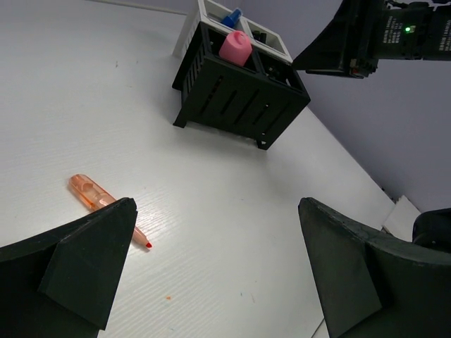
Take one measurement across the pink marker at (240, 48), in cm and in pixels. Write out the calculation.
Physical size ≈ 4.1 cm
Opposite edges: (224, 41), (250, 53)
Size in the image = √((250 - 224)² + (53 - 41)²) = 29 px
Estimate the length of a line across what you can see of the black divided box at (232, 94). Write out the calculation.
Physical size ≈ 21.5 cm
Opposite edges: (179, 69), (291, 122)
Size in the image = √((291 - 179)² + (122 - 69)²) = 124 px
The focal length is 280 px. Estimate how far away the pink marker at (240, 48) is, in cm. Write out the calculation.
Distance from the camera = focal length × physical size / size in the image = 280 × 4.1 / 29 = 39.6 cm
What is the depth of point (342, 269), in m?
0.096
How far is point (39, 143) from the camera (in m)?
0.318
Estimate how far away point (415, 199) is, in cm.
69.3
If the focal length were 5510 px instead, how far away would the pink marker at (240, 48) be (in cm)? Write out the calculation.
Distance from the camera = focal length × physical size / size in the image = 5510 × 4.1 / 29 = 779.0 cm
